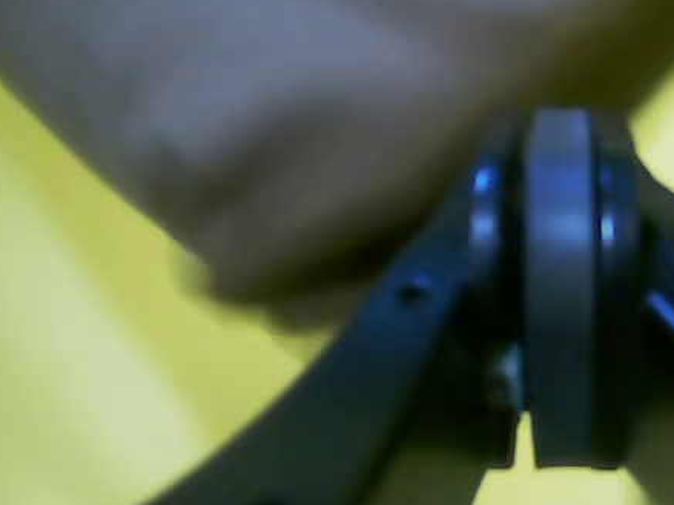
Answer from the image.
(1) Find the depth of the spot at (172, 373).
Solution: ~253 millimetres.
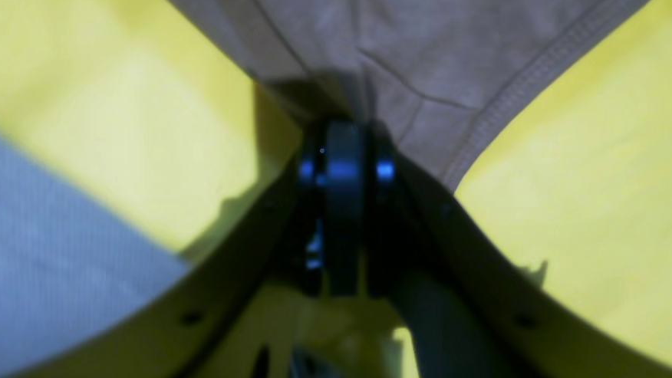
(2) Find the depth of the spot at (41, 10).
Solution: ~111 millimetres.
